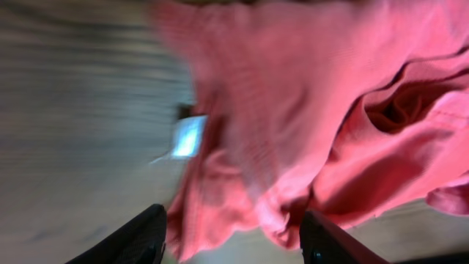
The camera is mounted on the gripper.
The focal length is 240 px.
side offset from the fingertips to the red cloth at (331, 79): 0.034 metres right.
forward distance from the jaw tips along the gripper's pointing direction to the red cloth at (331, 79): 0.011 metres.
